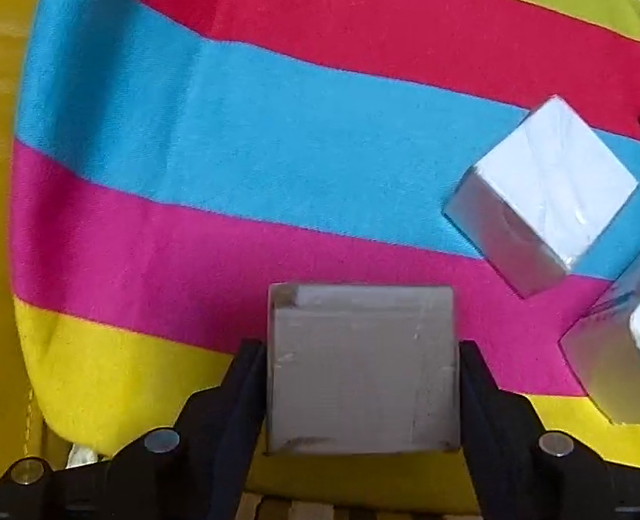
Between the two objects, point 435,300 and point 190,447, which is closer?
point 190,447

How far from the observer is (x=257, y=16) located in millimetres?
166

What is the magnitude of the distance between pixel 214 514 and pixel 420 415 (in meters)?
0.053

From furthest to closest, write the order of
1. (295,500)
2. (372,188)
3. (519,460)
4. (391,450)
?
(372,188) → (295,500) → (391,450) → (519,460)

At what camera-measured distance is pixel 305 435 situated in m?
0.101

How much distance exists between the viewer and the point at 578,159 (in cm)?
12.4

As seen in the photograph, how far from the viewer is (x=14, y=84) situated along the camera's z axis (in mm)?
139

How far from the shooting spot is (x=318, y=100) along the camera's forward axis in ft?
0.535

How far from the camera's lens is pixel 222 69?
0.526 feet

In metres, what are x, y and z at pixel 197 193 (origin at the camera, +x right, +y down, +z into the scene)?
(-0.040, -0.021, 0.151)

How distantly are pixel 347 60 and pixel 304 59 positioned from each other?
0.053 ft

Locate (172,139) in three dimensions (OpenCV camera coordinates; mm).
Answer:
(-50, -40, 152)

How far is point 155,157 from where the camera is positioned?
0.149 meters

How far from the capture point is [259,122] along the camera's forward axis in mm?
159

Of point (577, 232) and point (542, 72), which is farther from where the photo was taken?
point (542, 72)

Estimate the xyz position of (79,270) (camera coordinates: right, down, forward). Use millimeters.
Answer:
(-75, 4, 135)

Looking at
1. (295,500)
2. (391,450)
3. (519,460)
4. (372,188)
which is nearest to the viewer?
(519,460)

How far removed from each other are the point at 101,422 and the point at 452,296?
0.360 ft

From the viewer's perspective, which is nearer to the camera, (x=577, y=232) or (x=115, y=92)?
(x=577, y=232)

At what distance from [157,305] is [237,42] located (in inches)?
3.89

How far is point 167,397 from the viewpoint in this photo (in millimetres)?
134

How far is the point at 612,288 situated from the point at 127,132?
173 millimetres

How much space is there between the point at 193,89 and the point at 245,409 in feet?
0.374
